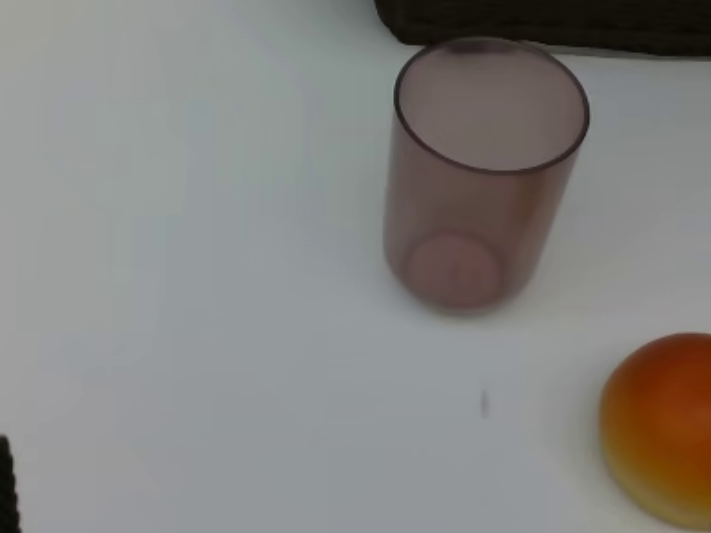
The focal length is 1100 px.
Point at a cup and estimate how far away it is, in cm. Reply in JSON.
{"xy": [492, 122], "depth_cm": 43.7}
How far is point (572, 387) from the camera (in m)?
0.439
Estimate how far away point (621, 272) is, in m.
0.476
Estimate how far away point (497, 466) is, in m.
0.415
